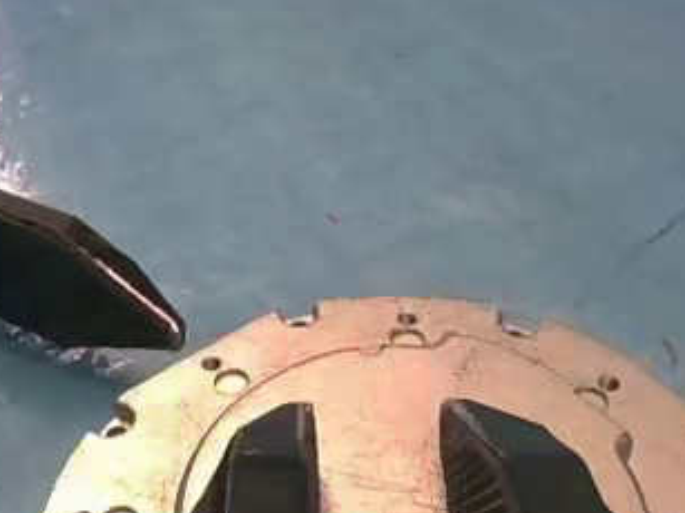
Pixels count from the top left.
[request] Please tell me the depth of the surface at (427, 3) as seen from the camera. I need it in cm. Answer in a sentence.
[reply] As far as I can tell, the surface at (427, 3) is 31.9 centimeters from the camera.
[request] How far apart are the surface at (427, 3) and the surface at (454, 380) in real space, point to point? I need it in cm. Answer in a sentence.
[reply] The estimated distance from the surface at (454, 380) to the surface at (427, 3) is 21.9 centimeters.
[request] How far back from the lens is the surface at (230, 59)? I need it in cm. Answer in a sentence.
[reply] The distance from the camera to the surface at (230, 59) is 28.9 centimeters.
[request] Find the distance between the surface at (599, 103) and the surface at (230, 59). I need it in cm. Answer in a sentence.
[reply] The estimated distance from the surface at (230, 59) to the surface at (599, 103) is 11.4 centimeters.
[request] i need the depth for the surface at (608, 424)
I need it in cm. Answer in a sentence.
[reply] The camera sees the surface at (608, 424) at a depth of 12.5 centimeters.
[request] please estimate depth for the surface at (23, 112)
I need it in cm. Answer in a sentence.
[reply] As far as I can tell, the surface at (23, 112) is 26.5 centimeters from the camera.
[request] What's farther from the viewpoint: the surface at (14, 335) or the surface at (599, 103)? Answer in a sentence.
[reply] When the surface at (14, 335) and the surface at (599, 103) are compared by camera distance, the farther is the surface at (599, 103).
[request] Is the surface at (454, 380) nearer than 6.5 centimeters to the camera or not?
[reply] No
